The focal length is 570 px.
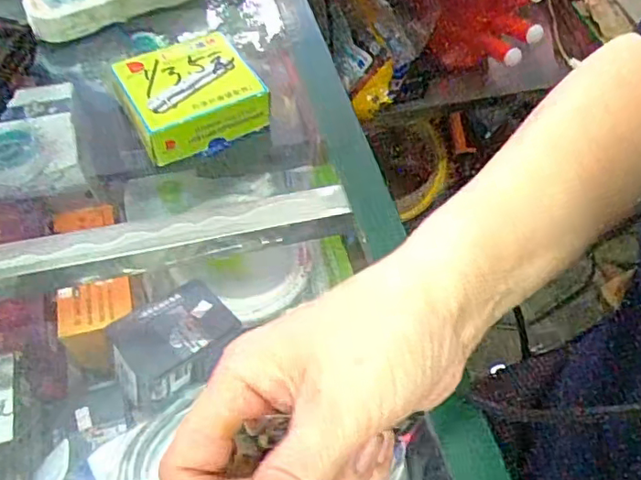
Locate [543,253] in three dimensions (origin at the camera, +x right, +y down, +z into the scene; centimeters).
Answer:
(9.4, 0.6, 24.1)

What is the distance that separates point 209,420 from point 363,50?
2.588 feet

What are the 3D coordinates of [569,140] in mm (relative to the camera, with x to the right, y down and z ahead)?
(120, -48, 275)

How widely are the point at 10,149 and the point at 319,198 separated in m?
0.37

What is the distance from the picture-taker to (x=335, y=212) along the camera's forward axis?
17.67 inches

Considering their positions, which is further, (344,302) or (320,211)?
(320,211)

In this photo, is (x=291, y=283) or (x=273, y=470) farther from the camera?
(x=291, y=283)

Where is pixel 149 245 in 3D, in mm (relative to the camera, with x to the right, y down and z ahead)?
(-129, 4, 431)

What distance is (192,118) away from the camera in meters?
0.45

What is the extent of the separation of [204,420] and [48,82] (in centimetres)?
66.6

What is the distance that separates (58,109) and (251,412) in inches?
24.45

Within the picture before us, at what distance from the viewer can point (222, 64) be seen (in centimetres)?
48.2

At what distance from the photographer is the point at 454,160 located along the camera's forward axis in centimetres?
115.1

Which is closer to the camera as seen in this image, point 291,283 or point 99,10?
point 99,10

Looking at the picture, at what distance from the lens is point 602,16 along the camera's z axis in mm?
1040

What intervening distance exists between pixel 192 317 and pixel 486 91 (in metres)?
0.70

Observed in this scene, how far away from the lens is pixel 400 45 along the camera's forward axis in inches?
35.06

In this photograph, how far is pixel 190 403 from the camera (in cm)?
54.3

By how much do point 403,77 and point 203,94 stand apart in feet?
1.60

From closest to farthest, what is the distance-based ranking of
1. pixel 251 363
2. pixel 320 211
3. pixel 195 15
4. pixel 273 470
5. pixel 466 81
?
pixel 273 470 < pixel 251 363 < pixel 320 211 < pixel 195 15 < pixel 466 81

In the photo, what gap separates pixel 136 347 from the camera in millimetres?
533

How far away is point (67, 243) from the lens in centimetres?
43.1

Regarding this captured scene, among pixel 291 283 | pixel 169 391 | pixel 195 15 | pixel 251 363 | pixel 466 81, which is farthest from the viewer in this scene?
pixel 466 81
